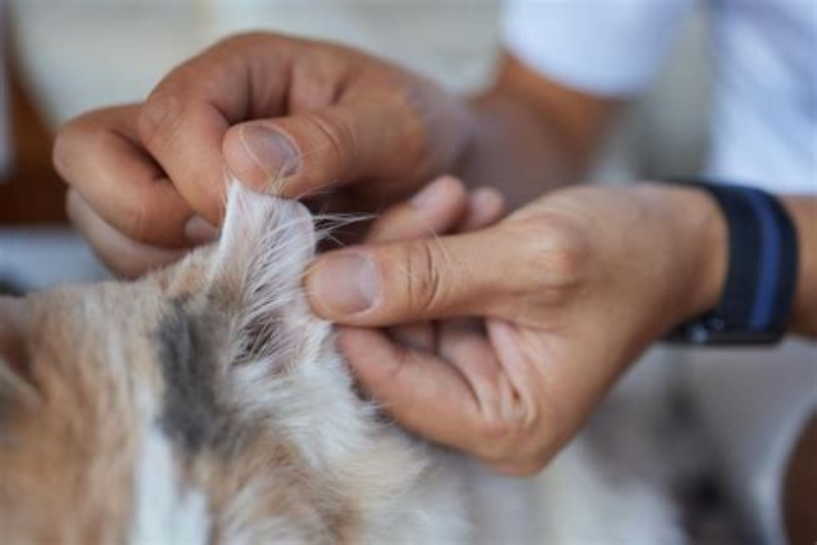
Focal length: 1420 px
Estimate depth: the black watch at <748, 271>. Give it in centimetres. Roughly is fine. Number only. 49
